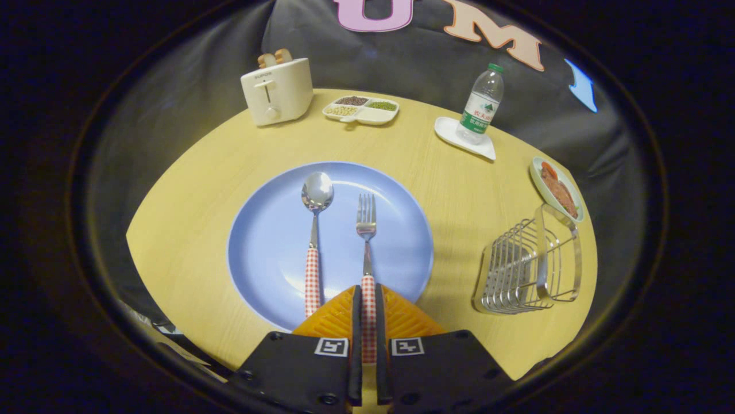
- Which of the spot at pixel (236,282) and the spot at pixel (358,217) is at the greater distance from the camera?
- The spot at pixel (358,217).
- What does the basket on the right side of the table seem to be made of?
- Metal wire
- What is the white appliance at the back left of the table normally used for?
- Toasting bread
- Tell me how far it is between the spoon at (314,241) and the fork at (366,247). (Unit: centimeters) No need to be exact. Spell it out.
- Five centimetres.
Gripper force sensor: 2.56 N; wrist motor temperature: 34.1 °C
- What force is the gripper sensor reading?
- The gripper force sensor reads 2.56 N.
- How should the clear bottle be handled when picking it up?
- Grip gently and keep it upright
